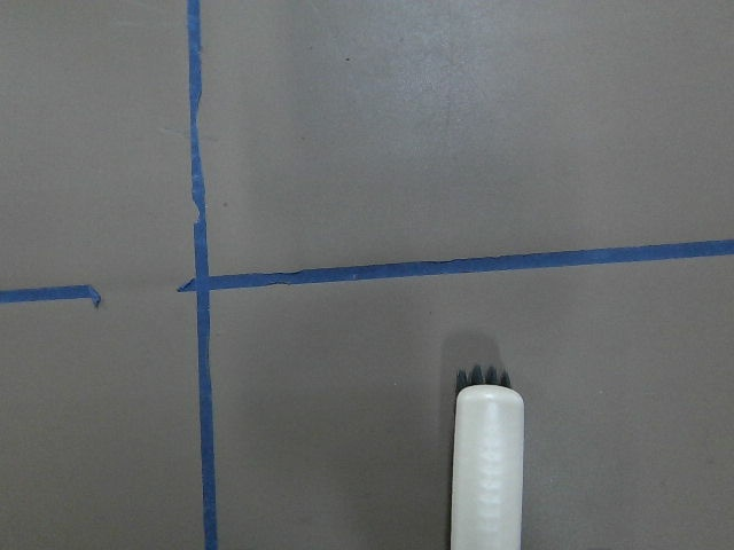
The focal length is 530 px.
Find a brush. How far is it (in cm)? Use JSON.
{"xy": [490, 409], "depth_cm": 30.8}
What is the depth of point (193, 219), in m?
0.393
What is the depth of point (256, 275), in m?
0.385
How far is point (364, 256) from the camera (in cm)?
37.7
